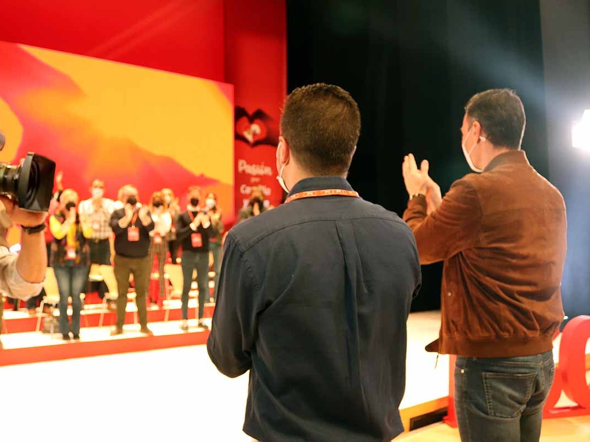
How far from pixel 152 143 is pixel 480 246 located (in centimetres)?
719

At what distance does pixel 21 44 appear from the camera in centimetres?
712

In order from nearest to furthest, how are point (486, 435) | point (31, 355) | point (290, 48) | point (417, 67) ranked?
point (486, 435) < point (31, 355) < point (417, 67) < point (290, 48)

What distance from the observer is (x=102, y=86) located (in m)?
7.65

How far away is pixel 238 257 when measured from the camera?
3.38 ft

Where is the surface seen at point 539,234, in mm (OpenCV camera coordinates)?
(678, 37, 1607)

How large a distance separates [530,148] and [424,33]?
2.79 m

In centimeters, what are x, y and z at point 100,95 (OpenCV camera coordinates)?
(-257, -167, 765)

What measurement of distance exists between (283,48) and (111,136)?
158 inches

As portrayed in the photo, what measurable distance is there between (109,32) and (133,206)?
356 cm

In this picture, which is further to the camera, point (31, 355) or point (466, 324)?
point (31, 355)

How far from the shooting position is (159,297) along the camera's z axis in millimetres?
7495

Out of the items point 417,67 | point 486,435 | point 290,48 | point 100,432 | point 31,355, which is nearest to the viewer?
point 486,435

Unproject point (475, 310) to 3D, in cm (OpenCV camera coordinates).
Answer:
(51, 25, 162)

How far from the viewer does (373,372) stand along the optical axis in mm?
1081

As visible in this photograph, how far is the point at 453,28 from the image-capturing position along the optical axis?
8.16 metres

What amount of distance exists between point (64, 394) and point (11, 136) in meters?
3.82

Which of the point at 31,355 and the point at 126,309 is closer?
the point at 31,355

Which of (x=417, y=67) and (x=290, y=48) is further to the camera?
(x=290, y=48)

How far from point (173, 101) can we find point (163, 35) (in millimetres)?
1301

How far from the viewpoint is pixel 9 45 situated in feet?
22.3

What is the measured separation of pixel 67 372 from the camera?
16.4 feet

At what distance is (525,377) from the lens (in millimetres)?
1564
